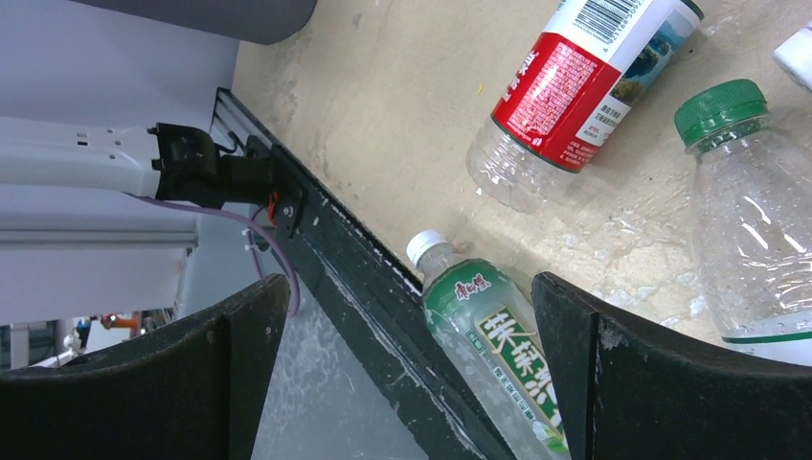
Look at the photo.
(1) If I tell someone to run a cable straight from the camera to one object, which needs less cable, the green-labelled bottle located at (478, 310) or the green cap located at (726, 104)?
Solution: the green cap
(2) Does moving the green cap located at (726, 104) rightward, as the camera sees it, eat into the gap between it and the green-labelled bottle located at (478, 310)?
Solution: no
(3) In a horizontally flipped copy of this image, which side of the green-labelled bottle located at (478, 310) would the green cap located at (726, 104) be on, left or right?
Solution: left
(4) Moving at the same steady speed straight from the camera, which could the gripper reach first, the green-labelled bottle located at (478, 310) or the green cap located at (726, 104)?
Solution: the green cap
